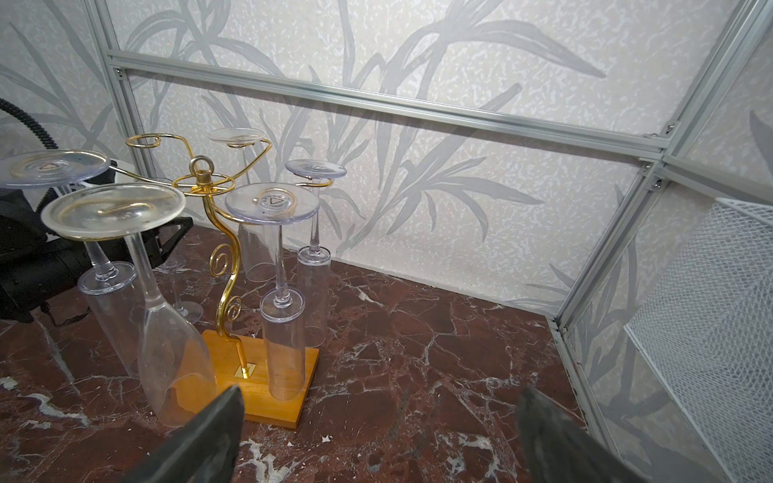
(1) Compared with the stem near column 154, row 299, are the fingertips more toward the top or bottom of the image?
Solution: bottom
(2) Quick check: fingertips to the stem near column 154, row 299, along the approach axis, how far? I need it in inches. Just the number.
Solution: 5
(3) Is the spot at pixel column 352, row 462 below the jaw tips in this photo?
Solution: yes
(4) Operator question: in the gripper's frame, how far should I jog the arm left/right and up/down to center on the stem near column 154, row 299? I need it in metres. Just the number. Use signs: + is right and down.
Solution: -0.18, 0.05
